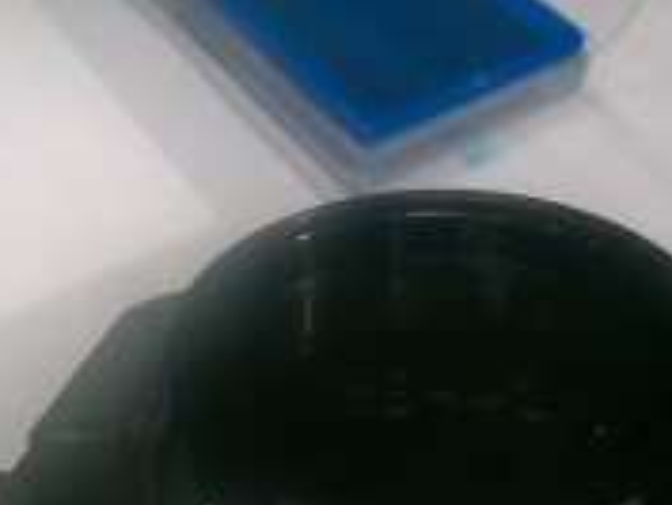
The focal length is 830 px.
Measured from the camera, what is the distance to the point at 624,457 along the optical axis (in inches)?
3.17

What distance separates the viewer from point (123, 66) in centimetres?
21.6

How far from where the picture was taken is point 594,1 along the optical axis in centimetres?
27.7

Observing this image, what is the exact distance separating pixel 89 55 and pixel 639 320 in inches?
6.72

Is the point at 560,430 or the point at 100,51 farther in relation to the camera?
the point at 100,51

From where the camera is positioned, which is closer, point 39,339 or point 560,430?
point 560,430

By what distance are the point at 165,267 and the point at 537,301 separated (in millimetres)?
104

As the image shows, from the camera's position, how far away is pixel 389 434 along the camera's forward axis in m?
0.08

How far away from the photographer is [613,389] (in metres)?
0.09

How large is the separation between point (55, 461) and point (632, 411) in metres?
0.06

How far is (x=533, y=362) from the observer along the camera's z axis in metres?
0.09

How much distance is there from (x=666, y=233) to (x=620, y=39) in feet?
0.27

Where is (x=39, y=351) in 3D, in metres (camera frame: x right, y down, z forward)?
(-0.056, 0.019, 0.158)

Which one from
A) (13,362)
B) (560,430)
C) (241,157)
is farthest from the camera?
(241,157)

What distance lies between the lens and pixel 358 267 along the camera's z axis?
9.1cm

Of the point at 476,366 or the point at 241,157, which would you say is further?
the point at 241,157

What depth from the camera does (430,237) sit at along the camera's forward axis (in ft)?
0.30

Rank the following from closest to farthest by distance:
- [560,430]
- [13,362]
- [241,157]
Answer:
1. [560,430]
2. [13,362]
3. [241,157]

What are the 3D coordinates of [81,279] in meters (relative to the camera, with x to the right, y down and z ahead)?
(-0.052, 0.006, 0.170)

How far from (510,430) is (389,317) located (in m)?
0.02

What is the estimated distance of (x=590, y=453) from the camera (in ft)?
0.27

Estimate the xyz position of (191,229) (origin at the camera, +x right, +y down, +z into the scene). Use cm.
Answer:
(-3.1, -0.5, 18.4)

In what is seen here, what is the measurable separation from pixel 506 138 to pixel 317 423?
0.15m
